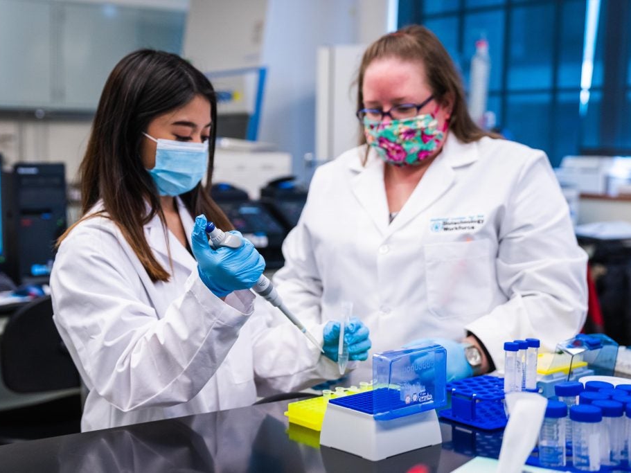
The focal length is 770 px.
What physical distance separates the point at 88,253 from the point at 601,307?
2218mm

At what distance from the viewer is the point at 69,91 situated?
473 centimetres

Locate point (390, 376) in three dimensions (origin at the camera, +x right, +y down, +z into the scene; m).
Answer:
(0.10, 0.18, 0.99)

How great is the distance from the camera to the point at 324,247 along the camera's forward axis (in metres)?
1.72

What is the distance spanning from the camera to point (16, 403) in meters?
2.74

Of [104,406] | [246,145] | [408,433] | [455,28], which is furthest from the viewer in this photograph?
[455,28]

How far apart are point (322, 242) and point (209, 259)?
0.70 metres

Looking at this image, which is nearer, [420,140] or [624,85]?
[420,140]

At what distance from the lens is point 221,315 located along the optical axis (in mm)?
1102

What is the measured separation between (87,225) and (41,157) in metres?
4.03

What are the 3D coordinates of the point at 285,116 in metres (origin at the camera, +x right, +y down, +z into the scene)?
(-0.18, -0.70, 4.51)

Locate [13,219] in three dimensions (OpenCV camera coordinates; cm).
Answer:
(-101, -6, 255)

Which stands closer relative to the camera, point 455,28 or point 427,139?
point 427,139

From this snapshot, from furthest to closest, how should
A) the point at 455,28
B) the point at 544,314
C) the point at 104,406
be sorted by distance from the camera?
the point at 455,28 → the point at 544,314 → the point at 104,406

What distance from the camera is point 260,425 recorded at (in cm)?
110

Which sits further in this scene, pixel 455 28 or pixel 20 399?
pixel 455 28

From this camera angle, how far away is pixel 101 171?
1.37 meters

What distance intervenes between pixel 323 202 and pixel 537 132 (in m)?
2.41

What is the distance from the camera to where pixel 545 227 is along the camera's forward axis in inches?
62.3

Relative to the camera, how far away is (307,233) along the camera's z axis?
1.80m

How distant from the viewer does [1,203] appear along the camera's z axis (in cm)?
254

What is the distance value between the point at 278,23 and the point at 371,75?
289cm

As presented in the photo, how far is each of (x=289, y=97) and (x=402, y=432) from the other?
3713 millimetres
